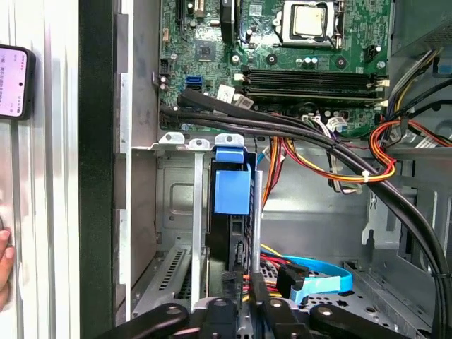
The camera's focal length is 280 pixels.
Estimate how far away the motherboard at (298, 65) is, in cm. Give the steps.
Actual size ≈ 24.2 cm
Edge pixels: (160, 62), (386, 68)
Apparent size = √((386 - 160)² + (68 - 62)²) = 226 px
Depth = focal length · actual size / apparent size = 280 · 24.2 / 226 = 30.0 cm
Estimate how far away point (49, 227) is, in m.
0.33
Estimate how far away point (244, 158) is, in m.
0.17
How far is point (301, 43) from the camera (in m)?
0.29
